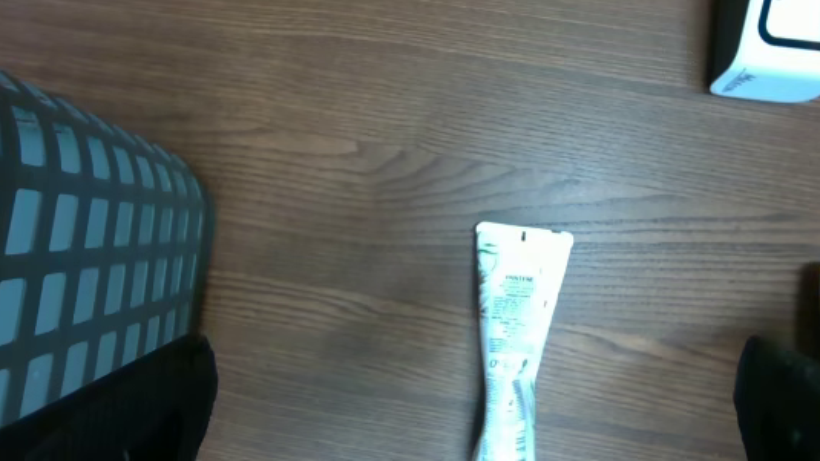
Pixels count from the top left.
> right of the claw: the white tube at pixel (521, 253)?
Yes.
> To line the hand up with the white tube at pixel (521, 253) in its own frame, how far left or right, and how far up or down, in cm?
Right: 4.2 cm, down: 14.7 cm.
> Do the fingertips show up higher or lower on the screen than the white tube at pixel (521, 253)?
Lower.
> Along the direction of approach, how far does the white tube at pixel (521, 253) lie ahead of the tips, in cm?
Around 26.0 cm.
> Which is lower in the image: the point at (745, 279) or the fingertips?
The fingertips.
